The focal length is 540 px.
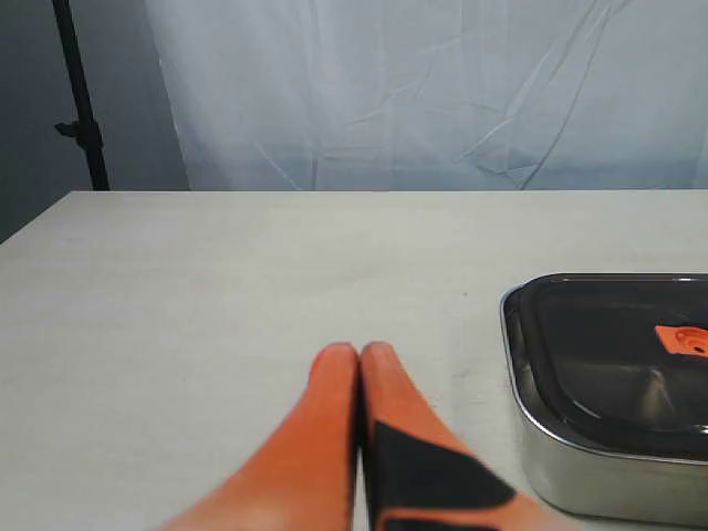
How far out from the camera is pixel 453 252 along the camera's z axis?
0.547 metres

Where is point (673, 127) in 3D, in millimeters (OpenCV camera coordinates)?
(399, -141, 685)

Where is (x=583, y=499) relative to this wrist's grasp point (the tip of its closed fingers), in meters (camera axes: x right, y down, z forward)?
(0.119, 0.104, 0.169)

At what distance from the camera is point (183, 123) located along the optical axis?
0.755 meters

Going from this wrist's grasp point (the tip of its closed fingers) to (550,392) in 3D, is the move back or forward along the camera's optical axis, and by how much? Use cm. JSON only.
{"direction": "forward", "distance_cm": 16.3}

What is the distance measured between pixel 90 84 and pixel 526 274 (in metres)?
0.615

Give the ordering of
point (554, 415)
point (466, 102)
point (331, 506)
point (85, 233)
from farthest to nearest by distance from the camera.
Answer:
point (466, 102)
point (85, 233)
point (554, 415)
point (331, 506)

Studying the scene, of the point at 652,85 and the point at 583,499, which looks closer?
the point at 583,499

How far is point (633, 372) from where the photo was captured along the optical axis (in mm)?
295

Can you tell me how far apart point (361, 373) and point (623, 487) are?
0.792 feet

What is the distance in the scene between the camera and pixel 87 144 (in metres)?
0.736

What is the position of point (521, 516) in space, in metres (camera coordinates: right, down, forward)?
(0.019, 0.030, 0.060)

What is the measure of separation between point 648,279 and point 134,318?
40.1cm

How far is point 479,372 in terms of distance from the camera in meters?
0.394

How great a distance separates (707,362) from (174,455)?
0.314 metres

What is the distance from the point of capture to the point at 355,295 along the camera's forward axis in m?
0.486

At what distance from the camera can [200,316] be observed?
0.466m

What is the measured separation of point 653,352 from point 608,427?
0.072m

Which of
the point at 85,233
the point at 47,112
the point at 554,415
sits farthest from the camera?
the point at 47,112

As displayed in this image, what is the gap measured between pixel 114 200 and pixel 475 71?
0.479 meters

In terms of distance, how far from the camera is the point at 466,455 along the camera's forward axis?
76 millimetres

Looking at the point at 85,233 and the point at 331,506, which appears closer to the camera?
the point at 331,506

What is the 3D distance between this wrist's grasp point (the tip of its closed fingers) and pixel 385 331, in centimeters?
32.3

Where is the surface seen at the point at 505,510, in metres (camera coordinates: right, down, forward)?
(0.017, 0.030, 0.061)

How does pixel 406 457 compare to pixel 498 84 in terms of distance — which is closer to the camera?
pixel 406 457

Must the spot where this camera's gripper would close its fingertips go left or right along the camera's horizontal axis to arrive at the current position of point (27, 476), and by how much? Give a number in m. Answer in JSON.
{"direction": "left", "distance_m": 0.197}

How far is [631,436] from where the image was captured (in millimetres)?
258
